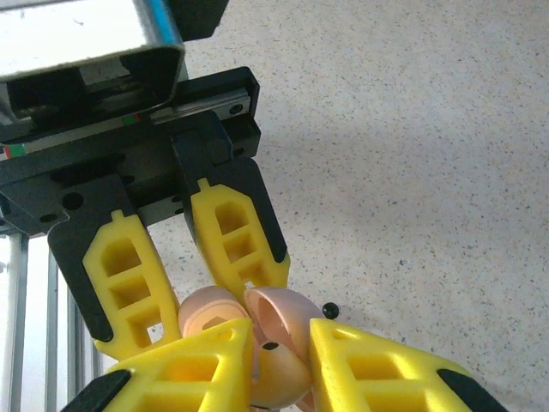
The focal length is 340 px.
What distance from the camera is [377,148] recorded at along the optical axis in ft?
1.26

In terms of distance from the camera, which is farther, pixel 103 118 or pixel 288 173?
pixel 288 173

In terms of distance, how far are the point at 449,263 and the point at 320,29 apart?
13.62 inches

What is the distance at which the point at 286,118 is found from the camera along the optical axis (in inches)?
15.76

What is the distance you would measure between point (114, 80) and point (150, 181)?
0.05 meters

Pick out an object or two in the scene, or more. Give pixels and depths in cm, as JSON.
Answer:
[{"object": "black guide rail", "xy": [172, 112], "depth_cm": 11.9}]

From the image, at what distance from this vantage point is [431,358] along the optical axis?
0.07 m

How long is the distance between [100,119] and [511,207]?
1.298ft

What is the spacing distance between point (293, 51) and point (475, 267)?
33.8cm

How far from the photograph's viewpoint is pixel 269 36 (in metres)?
0.45

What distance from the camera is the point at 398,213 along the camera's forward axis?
1.155 ft

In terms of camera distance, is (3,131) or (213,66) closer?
(3,131)

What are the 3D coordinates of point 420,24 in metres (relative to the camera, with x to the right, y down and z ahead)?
(0.202, -0.258, 0.463)

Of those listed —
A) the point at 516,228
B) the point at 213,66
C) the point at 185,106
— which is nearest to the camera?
the point at 185,106

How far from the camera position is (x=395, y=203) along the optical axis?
356 mm

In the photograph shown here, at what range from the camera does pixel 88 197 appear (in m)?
0.10

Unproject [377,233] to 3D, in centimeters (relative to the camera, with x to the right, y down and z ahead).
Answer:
(10.4, 2.5, 34.3)

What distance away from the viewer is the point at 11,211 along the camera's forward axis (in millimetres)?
116
